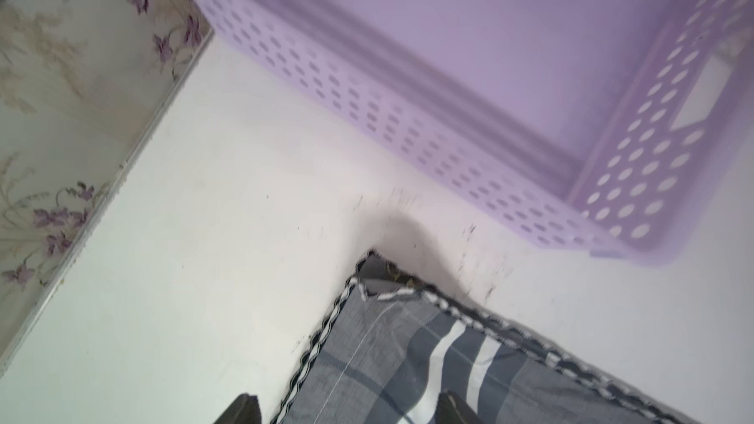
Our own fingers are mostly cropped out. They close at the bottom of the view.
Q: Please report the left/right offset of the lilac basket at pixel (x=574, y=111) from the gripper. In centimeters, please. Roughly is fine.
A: I'd say 18cm to the right.
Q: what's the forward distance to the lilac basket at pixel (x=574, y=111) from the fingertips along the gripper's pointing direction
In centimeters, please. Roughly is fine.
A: 18cm more.
